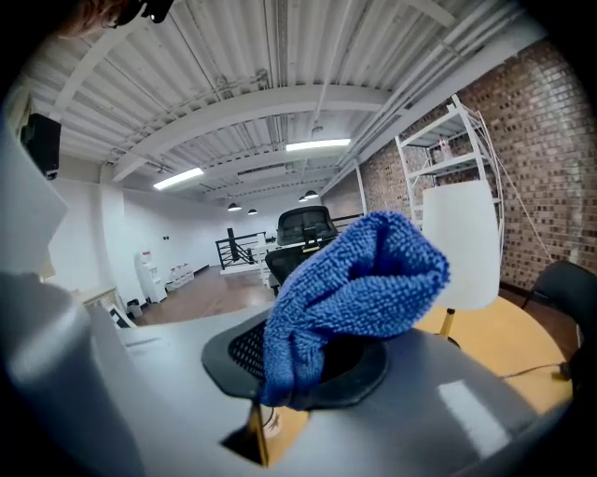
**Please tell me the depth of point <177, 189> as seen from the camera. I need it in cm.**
Around 299.3cm.

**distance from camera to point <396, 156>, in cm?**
Roughly 209.7cm.

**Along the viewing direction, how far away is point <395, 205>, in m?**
I'd estimate 2.526m.

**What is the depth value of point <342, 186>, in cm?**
It's 446.3cm away.

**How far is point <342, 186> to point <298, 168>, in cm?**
I'd say 162.6cm.

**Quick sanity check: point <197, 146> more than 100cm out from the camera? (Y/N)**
Y

